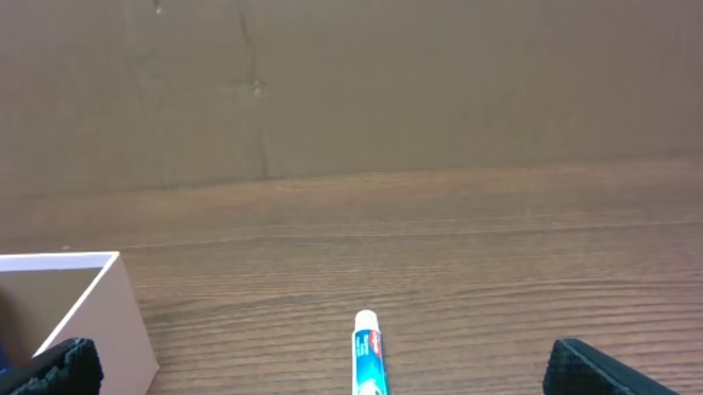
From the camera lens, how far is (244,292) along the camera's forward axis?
16.47 inches

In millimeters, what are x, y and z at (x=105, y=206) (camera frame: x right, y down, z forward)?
(-327, 12, 598)

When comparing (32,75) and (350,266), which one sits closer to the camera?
(350,266)

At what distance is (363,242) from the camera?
484mm

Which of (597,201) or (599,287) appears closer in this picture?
(599,287)

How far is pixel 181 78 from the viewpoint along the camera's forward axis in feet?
1.88

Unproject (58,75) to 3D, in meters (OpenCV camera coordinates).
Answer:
(-0.370, -0.154, 0.564)

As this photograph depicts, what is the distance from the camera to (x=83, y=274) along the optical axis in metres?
0.30

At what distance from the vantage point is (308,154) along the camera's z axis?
62.2 cm

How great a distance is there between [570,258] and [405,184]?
0.718 ft

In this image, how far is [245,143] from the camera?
0.61 metres

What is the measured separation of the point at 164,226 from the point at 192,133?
5.31 inches

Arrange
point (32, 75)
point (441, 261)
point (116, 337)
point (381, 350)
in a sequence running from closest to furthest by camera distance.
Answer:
point (116, 337), point (381, 350), point (441, 261), point (32, 75)

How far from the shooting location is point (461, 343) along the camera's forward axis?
35.3 cm

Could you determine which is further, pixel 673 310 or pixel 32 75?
pixel 32 75

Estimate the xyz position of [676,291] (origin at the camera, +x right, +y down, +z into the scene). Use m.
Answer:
(0.258, 0.075, 0.392)

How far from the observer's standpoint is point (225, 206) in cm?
57.7

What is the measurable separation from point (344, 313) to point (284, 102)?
0.31 metres

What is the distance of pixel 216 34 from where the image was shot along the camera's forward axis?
1.805 feet

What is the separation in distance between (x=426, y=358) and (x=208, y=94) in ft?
1.37

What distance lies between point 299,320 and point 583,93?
0.45 m

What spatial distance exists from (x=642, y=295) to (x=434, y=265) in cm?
16.5

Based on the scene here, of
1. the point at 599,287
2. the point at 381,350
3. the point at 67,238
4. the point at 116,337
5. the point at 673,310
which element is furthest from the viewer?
the point at 67,238
